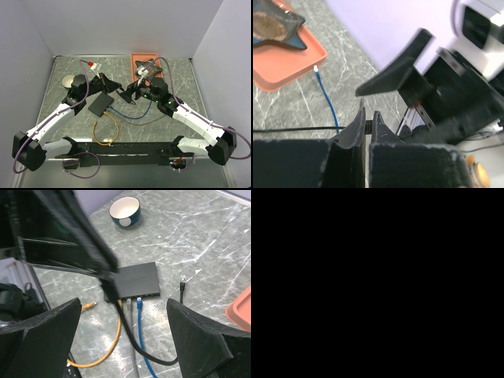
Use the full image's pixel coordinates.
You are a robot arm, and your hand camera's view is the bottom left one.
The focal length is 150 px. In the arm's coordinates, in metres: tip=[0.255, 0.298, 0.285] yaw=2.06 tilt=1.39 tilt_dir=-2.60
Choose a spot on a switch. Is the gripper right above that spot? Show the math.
Switch: pixel (135, 280)
Where the gripper would land: (122, 302)
Gap right in the picture ≈ -0.040 m (as if seen from straight overhead; perspective puts the point's pixel right of the landing spot)
Gap up in the picture ≈ 0.163 m
Picture right, in the arm's axes = (cos(yaw), sin(yaw)) = (cos(2.06), sin(2.06)) = (-0.470, 0.883)
Picture up, in the arm's axes = (-sin(yaw), cos(yaw)) = (-0.883, -0.470)
Move = gap right × picture right + gap up × picture up = -0.040 × (-0.470, 0.883) + 0.163 × (-0.883, -0.470) = (-0.125, -0.112) m
Target = tip + move = (0.255, 0.298) + (-0.125, -0.112) = (0.130, 0.186) m
Distance to move = √((-0.125)² + (-0.112)²) = 0.168 m
Lined up (within 0.02 m)? 0.168 ≥ 0.02, so no
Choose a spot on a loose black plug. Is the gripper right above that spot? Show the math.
Loose black plug: pixel (182, 279)
Where the gripper would land: (122, 302)
Gap right in the picture ≈ 0.087 m
Gap up in the picture ≈ 0.157 m
Picture right, in the arm's axes = (cos(yaw), sin(yaw)) = (cos(2.06), sin(2.06)) = (-0.470, 0.883)
Picture up, in the arm's axes = (-sin(yaw), cos(yaw)) = (-0.883, -0.470)
Move = gap right × picture right + gap up × picture up = 0.087 × (-0.470, 0.883) + 0.157 × (-0.883, -0.470) = (-0.180, 0.003) m
Target = tip + move = (0.255, 0.298) + (-0.180, 0.003) = (0.075, 0.301) m
Distance to move = √((-0.180)² + 0.003²) = 0.180 m
Lined up (within 0.02 m)? 0.180 ≥ 0.02, so no
